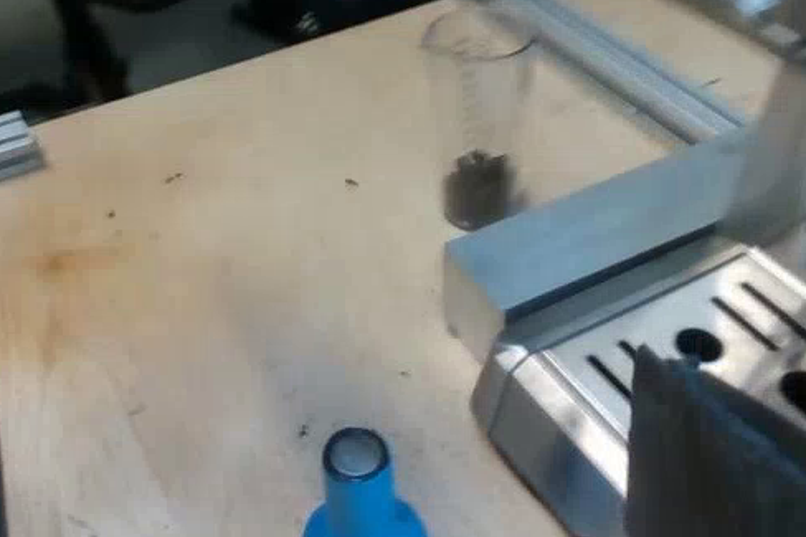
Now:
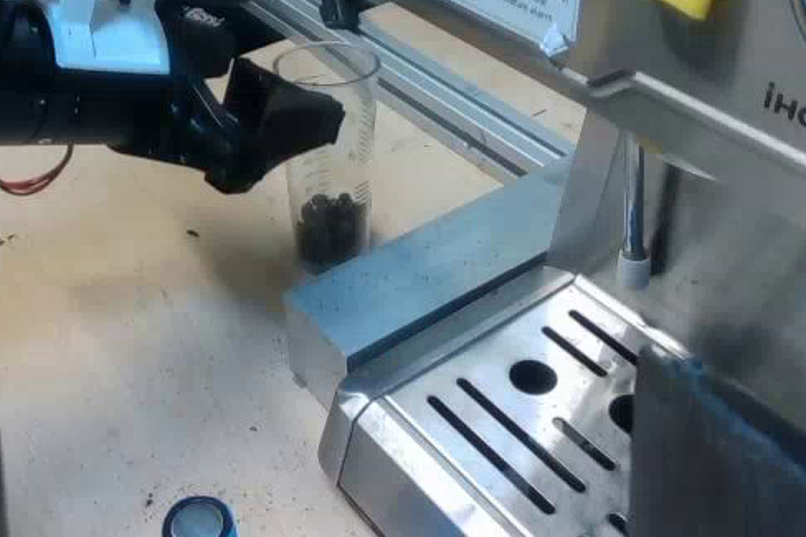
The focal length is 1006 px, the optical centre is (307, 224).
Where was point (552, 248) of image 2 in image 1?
[725, 218]
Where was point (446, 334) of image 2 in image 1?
[608, 296]
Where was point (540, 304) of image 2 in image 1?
[710, 274]
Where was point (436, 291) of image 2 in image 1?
[599, 253]
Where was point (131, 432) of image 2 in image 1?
[286, 366]
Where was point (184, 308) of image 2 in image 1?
[340, 253]
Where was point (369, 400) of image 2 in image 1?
[525, 354]
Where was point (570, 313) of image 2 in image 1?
[742, 284]
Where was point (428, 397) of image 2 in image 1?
[587, 356]
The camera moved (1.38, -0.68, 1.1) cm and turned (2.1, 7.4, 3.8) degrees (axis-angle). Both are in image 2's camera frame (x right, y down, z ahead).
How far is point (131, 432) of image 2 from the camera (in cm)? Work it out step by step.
Match in image 1: (286, 366)
Lens distortion: small
Corrected for the turn = (286, 366) rotated by (-2.1, -7.4, -3.8) degrees = (165, 411)
Parallax in x = 165 - 131 = 34 px
Pixels from centre = 165 - 307 = -142 px
Depth = (focal length · move right - pixels from centre · move ahead) / parallax = (1006 · 1.38 - (-142) · 1.1) / 34 = (1388.28 - (-156.2)) / 34 = 1544.48 / 34 = 45.4 cm
